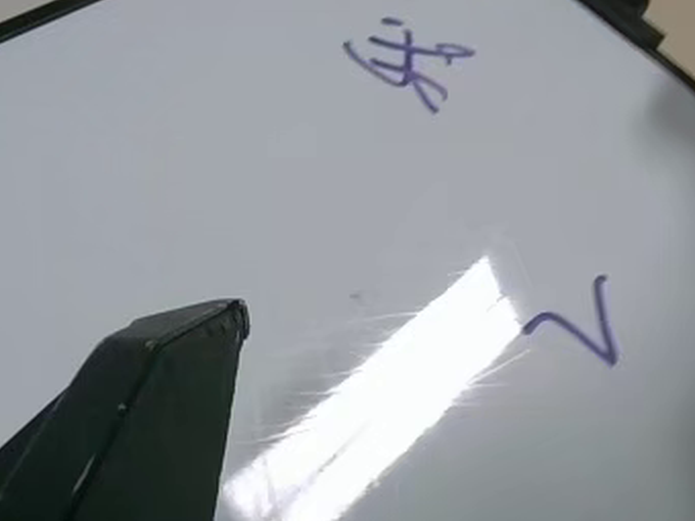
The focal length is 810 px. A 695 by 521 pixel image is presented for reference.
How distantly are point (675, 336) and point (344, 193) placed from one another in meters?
0.082

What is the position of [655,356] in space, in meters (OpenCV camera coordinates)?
(0.068, 0.021, 0.171)

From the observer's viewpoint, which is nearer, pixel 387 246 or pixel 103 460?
pixel 103 460

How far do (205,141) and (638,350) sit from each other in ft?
0.354

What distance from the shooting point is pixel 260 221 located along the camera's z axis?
17.9cm

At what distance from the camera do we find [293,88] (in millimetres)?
202

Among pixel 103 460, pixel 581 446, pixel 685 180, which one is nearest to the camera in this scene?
pixel 103 460

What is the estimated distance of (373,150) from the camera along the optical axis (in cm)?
19.5

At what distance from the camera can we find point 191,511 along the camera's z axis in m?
0.086

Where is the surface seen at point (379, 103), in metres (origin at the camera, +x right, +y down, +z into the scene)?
(0.008, -0.040, 0.203)

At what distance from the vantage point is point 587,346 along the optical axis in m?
0.171

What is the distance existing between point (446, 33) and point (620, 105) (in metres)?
0.052

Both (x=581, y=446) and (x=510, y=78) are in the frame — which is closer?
(x=581, y=446)

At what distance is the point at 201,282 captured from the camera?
168mm

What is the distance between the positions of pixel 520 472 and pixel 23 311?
99 millimetres

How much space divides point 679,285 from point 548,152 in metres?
0.047

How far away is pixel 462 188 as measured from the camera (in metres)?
0.192

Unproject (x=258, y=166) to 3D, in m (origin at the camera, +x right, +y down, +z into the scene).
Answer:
(-0.020, -0.021, 0.187)

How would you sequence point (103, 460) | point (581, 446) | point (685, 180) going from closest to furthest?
point (103, 460) → point (581, 446) → point (685, 180)

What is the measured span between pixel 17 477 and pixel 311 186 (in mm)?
126

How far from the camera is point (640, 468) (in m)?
0.157

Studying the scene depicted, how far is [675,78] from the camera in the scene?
221 mm
